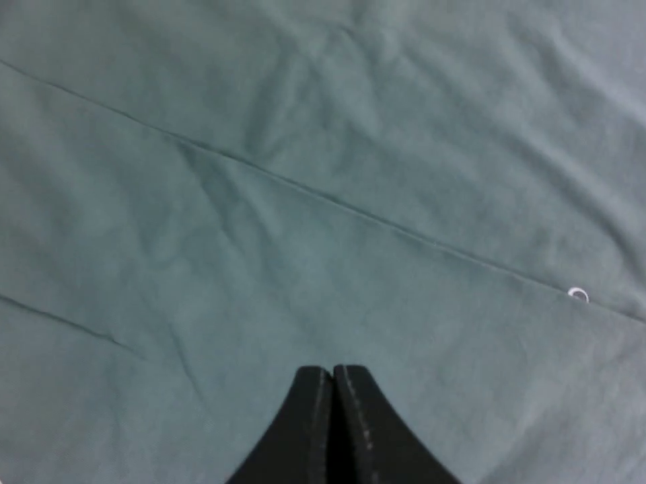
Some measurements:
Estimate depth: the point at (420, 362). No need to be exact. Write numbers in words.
twenty-six centimetres

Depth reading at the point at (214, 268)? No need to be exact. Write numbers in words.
twenty-eight centimetres

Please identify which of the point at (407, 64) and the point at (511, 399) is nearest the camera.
the point at (511, 399)

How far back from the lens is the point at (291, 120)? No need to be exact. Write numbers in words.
thirty centimetres

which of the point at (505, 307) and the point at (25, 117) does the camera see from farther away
the point at (25, 117)

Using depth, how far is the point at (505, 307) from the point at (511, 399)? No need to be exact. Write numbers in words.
four centimetres

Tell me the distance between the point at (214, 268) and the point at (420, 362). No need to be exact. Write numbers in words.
ten centimetres

